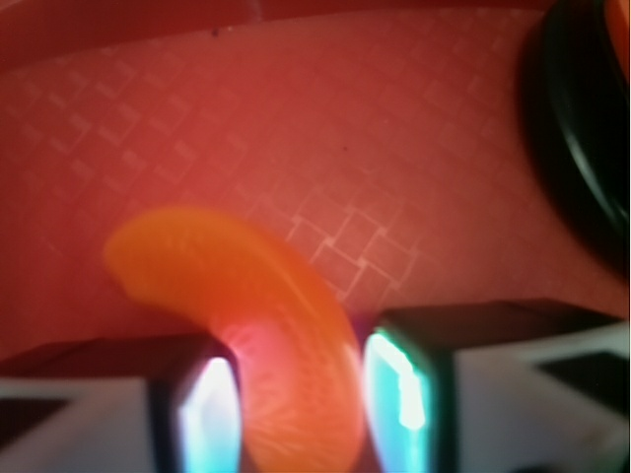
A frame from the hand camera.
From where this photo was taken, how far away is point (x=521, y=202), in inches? Roughly 2.9 in.
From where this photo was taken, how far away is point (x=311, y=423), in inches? Roughly 2.4 in.
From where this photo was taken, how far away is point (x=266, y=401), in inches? Roughly 2.4 in.
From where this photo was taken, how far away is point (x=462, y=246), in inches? Roughly 2.8 in.
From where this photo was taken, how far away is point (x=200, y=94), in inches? Roughly 2.8 in.
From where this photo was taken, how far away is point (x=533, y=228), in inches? Roughly 2.9 in.
